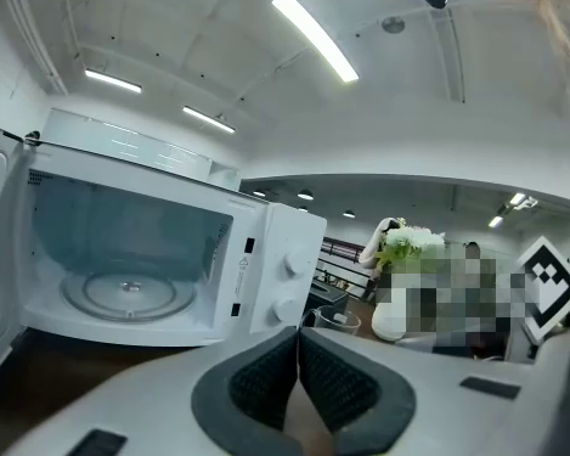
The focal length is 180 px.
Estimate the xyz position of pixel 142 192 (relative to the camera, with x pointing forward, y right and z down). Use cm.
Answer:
(18.5, -16.6, -4.2)

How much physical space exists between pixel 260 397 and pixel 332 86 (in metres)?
4.04

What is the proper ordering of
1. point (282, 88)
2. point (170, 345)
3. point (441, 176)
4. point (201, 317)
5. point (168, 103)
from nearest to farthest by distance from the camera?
1. point (170, 345)
2. point (201, 317)
3. point (441, 176)
4. point (282, 88)
5. point (168, 103)

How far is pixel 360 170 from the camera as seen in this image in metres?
2.88

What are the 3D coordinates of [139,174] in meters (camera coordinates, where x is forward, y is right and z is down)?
(0.180, -0.169, -0.063)

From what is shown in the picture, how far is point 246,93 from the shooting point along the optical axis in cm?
364.0

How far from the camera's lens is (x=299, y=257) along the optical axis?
258 mm

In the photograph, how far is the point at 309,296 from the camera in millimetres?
409

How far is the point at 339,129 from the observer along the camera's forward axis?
10.727 feet

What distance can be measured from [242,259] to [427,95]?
366.9cm

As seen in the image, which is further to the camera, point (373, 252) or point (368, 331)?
point (373, 252)

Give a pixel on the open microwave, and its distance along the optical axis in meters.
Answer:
(128, 266), 0.345 meters

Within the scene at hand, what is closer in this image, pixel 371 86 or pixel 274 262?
pixel 274 262

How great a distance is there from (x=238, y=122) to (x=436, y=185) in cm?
564.6

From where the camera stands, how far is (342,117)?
324.0cm

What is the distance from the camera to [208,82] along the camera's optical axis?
344.7cm

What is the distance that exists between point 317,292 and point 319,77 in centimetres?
377.3

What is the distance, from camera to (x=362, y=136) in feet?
9.54
